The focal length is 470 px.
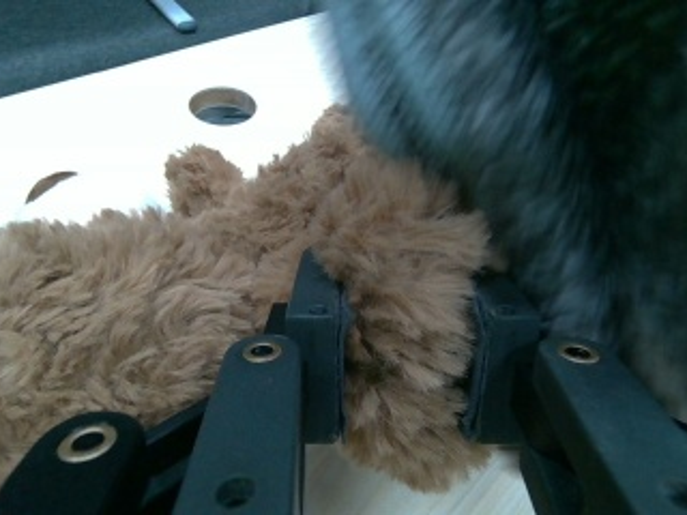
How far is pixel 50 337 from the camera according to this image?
0.294 feet

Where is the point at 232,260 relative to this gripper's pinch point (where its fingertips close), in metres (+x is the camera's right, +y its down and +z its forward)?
(-0.040, -0.007, 0.006)

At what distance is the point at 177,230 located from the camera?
12.0 cm

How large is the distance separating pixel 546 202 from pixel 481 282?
0.028m

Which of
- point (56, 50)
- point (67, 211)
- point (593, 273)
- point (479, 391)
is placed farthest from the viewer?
point (56, 50)

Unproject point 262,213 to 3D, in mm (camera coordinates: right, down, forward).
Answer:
(-24, -13, 139)

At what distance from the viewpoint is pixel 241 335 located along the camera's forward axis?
0.334ft

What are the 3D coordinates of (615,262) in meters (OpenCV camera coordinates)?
(0.060, 0.001, 0.101)

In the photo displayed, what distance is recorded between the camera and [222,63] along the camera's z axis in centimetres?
39.1

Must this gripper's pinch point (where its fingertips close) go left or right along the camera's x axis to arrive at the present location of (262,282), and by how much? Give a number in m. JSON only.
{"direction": "left", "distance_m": 0.031}

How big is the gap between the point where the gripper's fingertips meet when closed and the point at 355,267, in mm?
26

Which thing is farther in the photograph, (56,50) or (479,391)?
(56,50)

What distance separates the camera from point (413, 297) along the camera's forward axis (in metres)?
0.086

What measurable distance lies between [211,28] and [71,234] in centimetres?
180.0

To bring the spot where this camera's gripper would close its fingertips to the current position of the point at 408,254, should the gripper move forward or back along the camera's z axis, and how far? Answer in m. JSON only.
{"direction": "back", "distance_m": 0.023}

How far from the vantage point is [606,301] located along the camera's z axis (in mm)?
104

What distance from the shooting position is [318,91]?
1.263 ft

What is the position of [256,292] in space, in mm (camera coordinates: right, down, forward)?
(-21, 8, 111)

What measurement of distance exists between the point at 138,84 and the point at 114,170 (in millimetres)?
97

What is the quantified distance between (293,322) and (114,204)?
24.4 cm

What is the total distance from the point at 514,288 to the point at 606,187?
32 mm

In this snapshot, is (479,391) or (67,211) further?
(67,211)

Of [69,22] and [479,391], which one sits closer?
[479,391]

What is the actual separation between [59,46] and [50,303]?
68.48 inches

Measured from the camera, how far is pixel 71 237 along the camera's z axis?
10.5cm

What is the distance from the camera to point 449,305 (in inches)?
3.36

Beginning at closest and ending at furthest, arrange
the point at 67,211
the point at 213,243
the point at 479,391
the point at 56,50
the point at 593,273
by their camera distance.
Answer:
the point at 479,391, the point at 593,273, the point at 213,243, the point at 67,211, the point at 56,50
